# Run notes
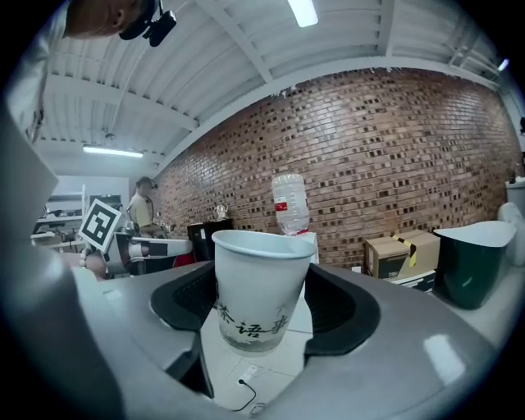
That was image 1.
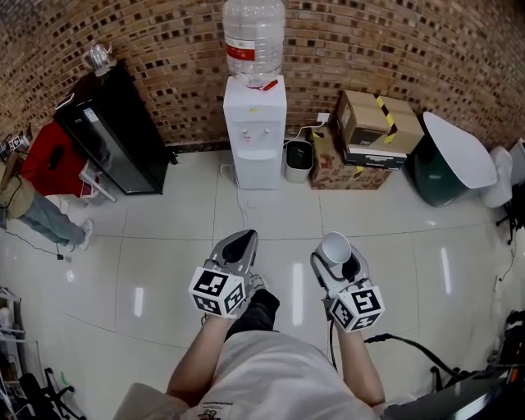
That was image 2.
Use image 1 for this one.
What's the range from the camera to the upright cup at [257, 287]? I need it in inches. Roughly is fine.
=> approx. 2 inches
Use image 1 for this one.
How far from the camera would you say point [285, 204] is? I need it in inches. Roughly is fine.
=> approx. 32 inches
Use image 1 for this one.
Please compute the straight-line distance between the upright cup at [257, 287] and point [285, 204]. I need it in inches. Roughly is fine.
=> approx. 31 inches
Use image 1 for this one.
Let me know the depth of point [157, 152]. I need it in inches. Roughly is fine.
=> approx. 94 inches
